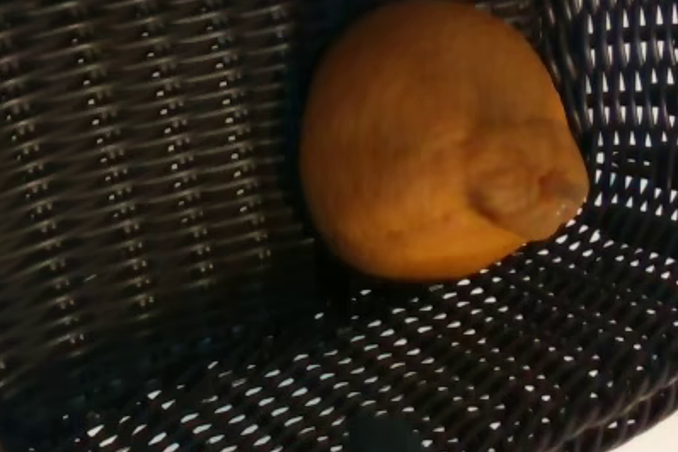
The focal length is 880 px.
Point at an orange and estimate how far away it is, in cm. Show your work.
Position in the image: (436, 142)
Edge pixels: (370, 14), (486, 266)
Size in pixels = sqrt((486 - 370)**2 + (266 - 14)**2) = 277 px
True size ~ 5.7 cm
Depth = focal length * true size / size in pixels = 880 * 5.7 / 277 = 18.1 cm
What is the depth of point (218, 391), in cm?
18.4
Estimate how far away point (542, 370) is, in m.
0.18
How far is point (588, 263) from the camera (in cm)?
20.6
